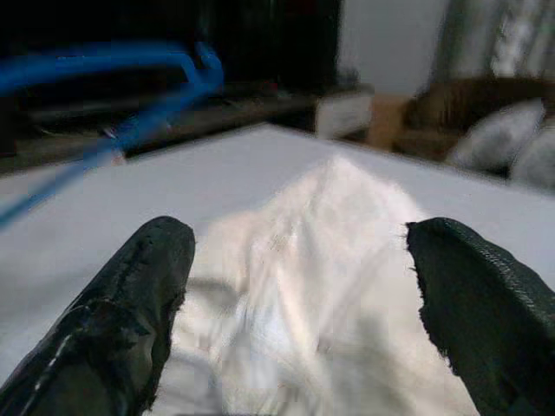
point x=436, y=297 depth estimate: 3.4 in
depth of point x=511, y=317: 2.5 in
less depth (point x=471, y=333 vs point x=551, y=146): Point x=471, y=333
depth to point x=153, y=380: 2.7 in
